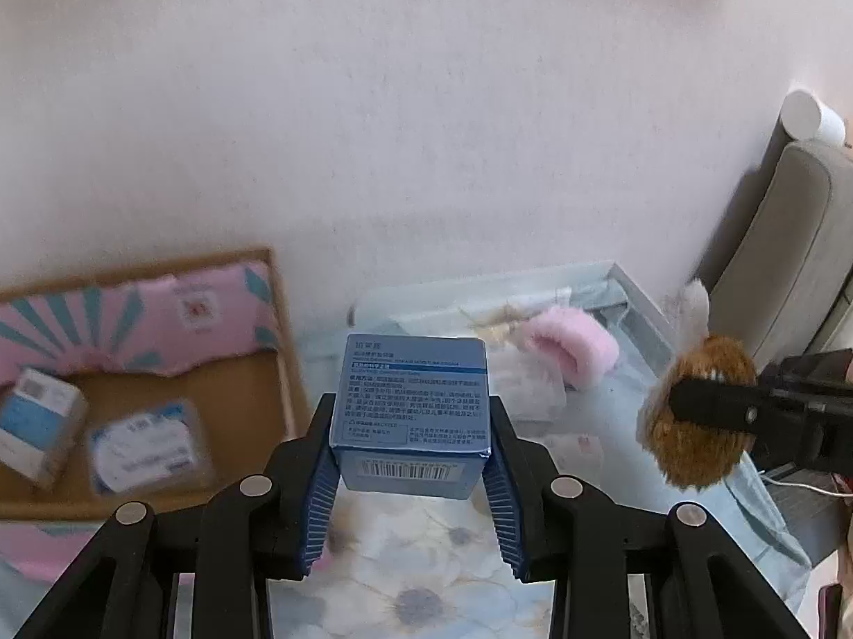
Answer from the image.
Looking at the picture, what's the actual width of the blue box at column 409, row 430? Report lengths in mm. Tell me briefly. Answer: It measures about 38 millimetres.
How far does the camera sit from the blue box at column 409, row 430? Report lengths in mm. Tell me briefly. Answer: 99 millimetres from the camera.
